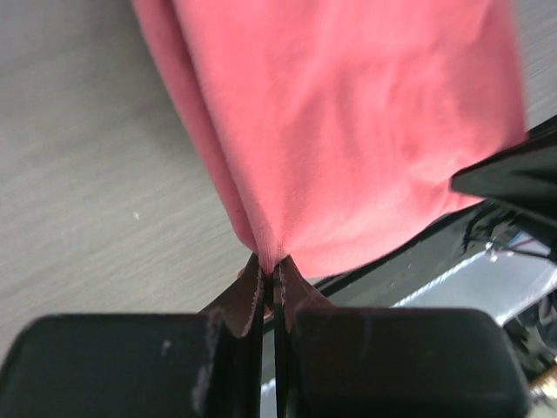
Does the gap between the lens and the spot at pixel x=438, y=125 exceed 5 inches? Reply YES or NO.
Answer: YES
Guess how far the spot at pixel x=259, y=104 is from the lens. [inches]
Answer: It's 6.3 inches away.
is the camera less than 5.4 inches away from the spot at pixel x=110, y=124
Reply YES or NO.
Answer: NO
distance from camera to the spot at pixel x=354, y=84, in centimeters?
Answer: Around 19.3 centimeters.
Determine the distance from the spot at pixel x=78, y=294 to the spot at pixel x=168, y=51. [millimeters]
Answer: Roughly 175 millimeters in a straight line.
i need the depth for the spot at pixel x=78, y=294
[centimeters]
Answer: Depth: 22.9 centimeters.
